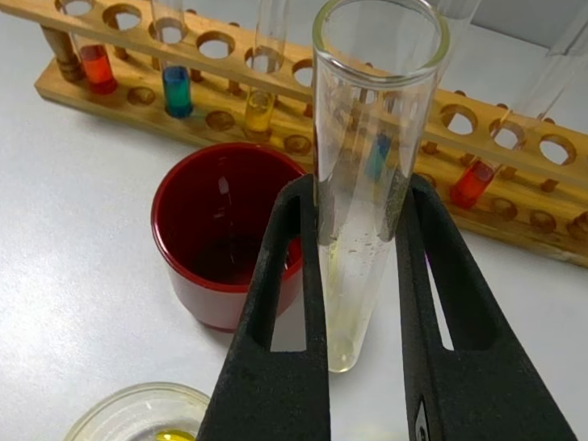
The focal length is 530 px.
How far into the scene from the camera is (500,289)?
0.346 metres

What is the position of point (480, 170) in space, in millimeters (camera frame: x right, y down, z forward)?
(117, -32, 326)

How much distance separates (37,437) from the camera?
27.9cm

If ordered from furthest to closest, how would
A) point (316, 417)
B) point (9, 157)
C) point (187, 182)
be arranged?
point (9, 157) → point (187, 182) → point (316, 417)

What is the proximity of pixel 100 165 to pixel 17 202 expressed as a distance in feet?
0.184

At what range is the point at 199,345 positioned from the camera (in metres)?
0.310

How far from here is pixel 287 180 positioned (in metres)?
0.279

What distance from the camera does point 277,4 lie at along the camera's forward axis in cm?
26.3

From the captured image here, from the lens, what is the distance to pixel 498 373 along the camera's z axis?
0.289 feet

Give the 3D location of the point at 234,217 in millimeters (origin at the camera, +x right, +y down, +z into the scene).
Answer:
(-35, -2, 316)

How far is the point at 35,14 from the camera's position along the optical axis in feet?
1.015

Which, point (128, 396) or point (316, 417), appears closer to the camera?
point (316, 417)

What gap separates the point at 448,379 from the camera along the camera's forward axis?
8.8 centimetres

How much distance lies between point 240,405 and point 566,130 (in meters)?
0.286

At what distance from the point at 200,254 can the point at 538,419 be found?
26.2cm

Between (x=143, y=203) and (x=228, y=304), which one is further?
(x=143, y=203)

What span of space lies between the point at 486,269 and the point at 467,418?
0.290 meters

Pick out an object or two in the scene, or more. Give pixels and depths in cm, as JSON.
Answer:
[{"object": "long wooden test tube rack", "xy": [480, 144], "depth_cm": 29.3}]
